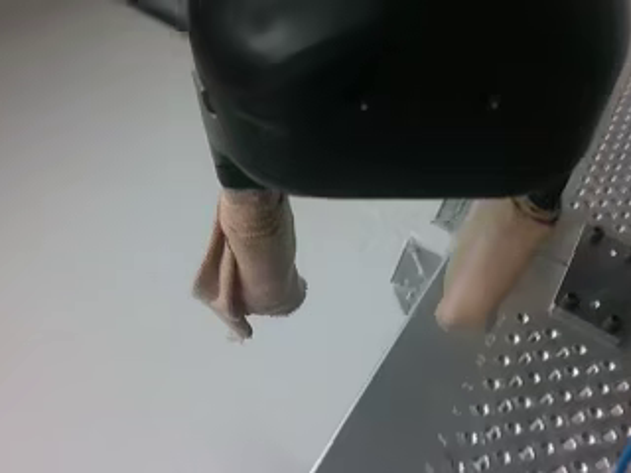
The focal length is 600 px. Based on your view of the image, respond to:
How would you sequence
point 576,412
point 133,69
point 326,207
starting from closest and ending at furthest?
1. point 576,412
2. point 326,207
3. point 133,69

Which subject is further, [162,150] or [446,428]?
[162,150]

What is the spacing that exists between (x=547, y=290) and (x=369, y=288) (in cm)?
12.5

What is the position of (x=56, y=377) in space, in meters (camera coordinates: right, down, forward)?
(-0.133, 0.072, 0.312)

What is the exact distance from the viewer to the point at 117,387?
31.3 centimetres

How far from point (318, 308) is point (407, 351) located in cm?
6.1

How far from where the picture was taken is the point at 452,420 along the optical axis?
1.079 feet

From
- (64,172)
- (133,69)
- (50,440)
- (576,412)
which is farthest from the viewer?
(133,69)

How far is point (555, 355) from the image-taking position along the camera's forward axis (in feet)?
1.223

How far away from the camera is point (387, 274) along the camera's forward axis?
41.7 centimetres

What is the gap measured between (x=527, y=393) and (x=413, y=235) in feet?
0.493

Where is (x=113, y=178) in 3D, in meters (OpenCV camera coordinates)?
(-0.139, -0.040, 0.422)

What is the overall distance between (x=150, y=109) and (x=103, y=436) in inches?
11.29

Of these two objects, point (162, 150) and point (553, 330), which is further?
point (162, 150)

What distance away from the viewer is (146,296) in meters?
0.355

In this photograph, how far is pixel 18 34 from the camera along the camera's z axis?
21.04 inches

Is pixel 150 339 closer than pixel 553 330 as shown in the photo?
Yes

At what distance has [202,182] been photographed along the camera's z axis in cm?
44.1

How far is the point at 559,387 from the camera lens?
0.357 metres

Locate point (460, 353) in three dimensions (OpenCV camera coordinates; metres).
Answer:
(0.089, 0.072, 0.362)

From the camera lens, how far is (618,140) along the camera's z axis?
21.86 inches

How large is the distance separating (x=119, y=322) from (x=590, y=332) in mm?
296

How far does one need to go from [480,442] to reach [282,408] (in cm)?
11.0
